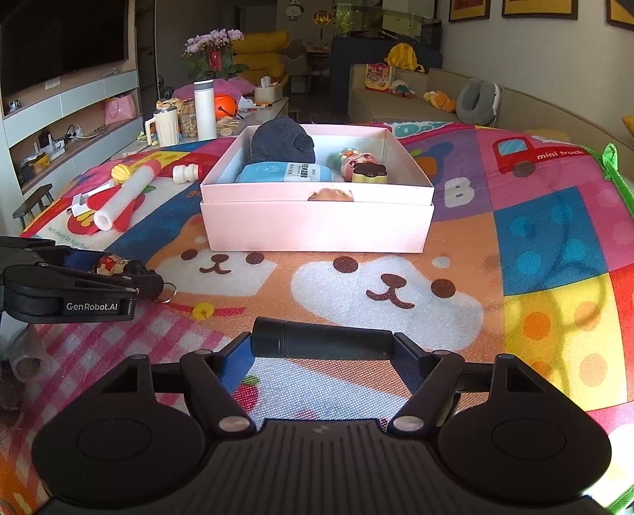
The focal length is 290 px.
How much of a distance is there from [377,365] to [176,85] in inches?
158.35

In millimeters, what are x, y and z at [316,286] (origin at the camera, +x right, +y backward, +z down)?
(-4, -233, 16)

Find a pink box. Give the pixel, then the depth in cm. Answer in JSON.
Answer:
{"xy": [317, 226], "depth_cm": 24.5}

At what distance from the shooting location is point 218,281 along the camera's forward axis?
0.760 ft

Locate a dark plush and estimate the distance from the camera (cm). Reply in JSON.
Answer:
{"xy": [283, 138], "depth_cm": 30.8}

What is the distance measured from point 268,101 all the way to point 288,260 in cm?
150.9

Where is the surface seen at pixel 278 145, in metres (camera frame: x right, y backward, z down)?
(-0.049, -0.309, -0.135)

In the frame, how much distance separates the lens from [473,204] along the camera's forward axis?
27.9cm

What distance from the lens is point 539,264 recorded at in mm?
196

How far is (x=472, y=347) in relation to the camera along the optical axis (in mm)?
185

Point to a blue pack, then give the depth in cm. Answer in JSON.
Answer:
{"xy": [285, 174], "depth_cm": 28.2}

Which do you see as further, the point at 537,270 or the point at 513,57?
the point at 513,57

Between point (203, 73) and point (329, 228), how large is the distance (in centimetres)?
174.6

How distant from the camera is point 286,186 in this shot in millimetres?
223

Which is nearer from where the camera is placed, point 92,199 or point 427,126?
point 92,199

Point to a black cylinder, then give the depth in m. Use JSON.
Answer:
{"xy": [323, 344], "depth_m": 0.127}

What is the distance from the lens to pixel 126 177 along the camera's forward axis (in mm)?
357

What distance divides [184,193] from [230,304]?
218 millimetres

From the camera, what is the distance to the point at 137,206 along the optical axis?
0.324 metres

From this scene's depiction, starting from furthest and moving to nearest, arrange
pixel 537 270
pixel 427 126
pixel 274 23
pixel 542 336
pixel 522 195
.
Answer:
1. pixel 274 23
2. pixel 427 126
3. pixel 522 195
4. pixel 537 270
5. pixel 542 336

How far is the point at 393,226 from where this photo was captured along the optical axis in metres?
0.245
